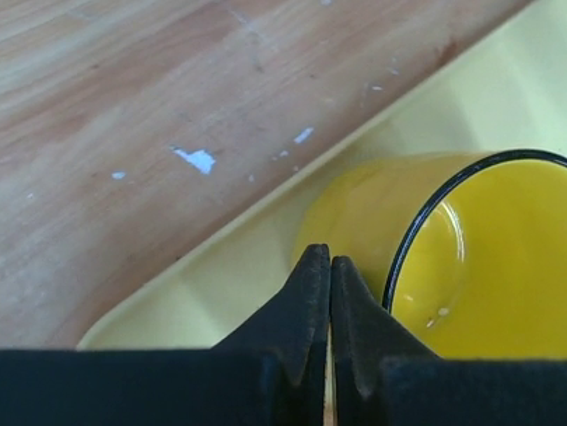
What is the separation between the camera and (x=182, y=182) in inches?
7.99

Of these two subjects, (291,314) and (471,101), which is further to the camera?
(471,101)

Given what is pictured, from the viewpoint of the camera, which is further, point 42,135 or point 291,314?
point 42,135

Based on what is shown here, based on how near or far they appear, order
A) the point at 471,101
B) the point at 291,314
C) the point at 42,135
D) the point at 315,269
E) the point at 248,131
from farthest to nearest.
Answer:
the point at 471,101, the point at 248,131, the point at 42,135, the point at 315,269, the point at 291,314

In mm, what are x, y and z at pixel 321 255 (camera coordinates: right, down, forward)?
(9, 10, 135)

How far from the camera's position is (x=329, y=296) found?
10.8 cm

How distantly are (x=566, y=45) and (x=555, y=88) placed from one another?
0.022 m

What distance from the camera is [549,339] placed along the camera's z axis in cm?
17.7

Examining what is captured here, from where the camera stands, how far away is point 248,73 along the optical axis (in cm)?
20.6

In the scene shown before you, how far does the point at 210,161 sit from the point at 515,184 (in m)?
0.108

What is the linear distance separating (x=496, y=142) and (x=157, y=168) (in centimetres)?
14.8

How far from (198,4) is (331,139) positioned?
0.071 meters

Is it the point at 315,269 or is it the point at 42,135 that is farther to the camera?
the point at 42,135

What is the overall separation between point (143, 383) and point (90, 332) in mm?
167

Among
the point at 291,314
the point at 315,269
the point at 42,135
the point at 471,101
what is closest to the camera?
the point at 291,314

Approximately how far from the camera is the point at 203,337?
0.680ft

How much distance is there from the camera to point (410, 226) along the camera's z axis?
134mm

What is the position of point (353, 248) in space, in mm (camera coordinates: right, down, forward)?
(21, 10, 160)

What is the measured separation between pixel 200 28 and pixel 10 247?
9.9 centimetres

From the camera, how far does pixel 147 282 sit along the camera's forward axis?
19.5cm

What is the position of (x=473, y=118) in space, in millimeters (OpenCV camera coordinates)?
(84, -42, 235)

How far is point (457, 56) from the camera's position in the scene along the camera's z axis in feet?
0.765

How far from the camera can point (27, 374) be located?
3.5 cm
